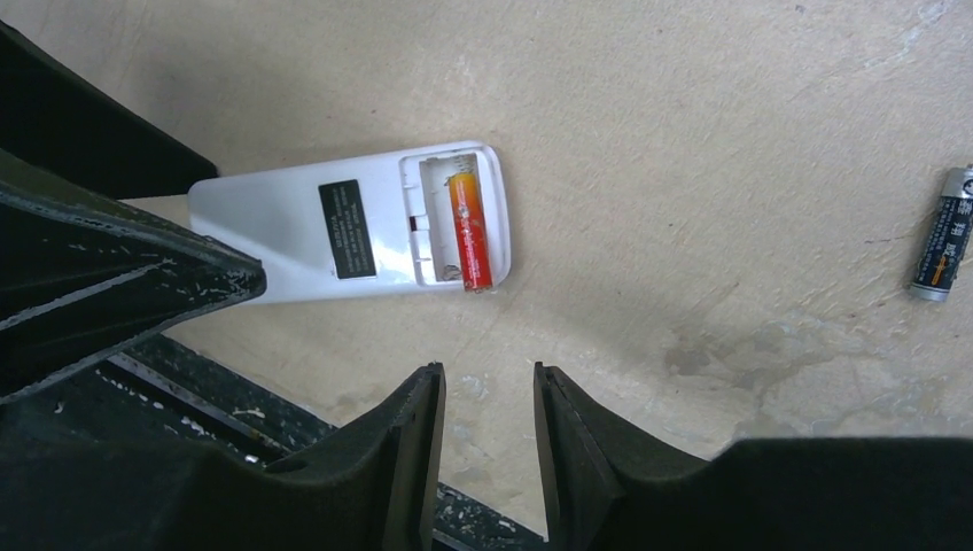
A mislabeled point sits on the reddish-orange battery @ (464, 186) although it was supposed to mark the dark battery @ (941, 258). Is the mistake an offset to the left or right?
Answer: left
Name the side of the reddish-orange battery @ (464, 186) where the dark battery @ (941, 258) is, left or right.
Answer: right
